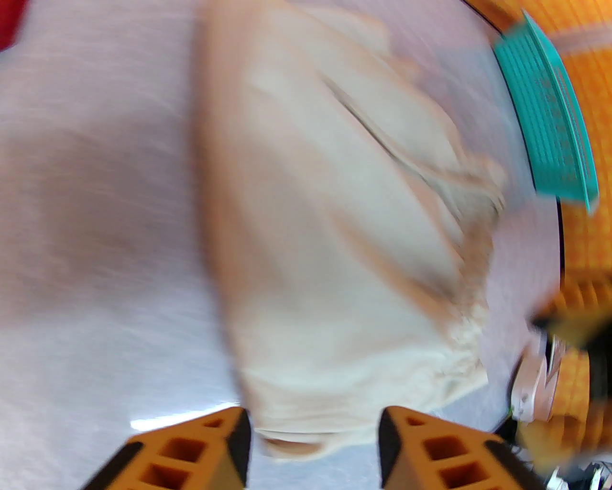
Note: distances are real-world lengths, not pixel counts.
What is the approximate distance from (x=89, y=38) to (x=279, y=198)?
0.550 ft

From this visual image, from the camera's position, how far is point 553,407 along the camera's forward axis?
550 millimetres

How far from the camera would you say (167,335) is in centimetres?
15.7

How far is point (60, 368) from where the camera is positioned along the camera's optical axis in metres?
0.124

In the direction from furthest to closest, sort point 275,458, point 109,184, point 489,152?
1. point 489,152
2. point 275,458
3. point 109,184

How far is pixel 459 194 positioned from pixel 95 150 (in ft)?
0.853

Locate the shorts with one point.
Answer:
(334, 248)

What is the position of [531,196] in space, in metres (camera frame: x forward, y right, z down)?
(0.405, 0.361, -0.095)

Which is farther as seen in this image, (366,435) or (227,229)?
(366,435)

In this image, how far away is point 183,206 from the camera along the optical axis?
0.163 m

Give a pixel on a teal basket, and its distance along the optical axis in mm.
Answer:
[545,119], 347 mm

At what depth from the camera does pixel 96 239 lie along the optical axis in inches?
5.45

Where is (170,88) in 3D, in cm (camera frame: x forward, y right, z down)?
(15.5, -7.9, -9.8)

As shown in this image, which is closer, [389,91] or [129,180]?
[129,180]

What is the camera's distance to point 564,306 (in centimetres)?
13.7

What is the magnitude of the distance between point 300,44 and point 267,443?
0.258m

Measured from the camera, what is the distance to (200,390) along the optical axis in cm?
16.6

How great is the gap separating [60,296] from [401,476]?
16.9cm

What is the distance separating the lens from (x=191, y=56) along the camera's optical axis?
159 mm
